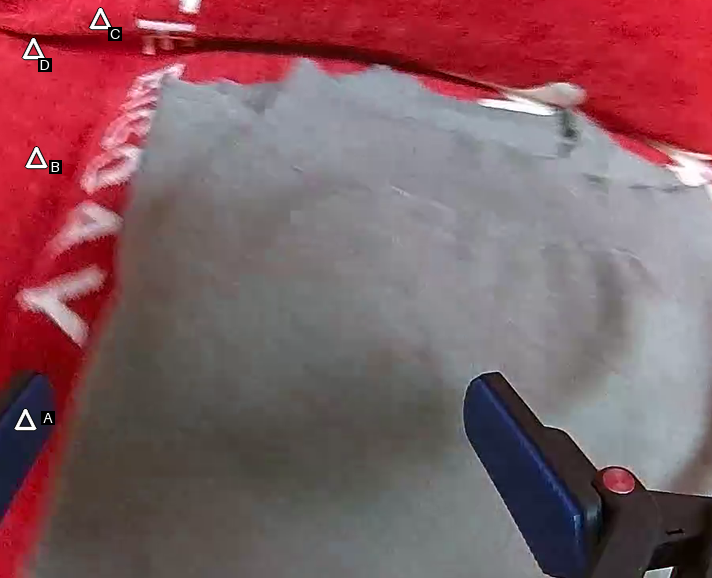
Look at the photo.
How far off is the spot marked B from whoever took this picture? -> 17.6 centimeters.
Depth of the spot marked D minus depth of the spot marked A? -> 11.9 centimeters.
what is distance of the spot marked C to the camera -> 23.2 centimeters.
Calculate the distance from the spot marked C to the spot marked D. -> 4.8 centimeters.
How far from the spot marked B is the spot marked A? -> 14.3 centimeters.
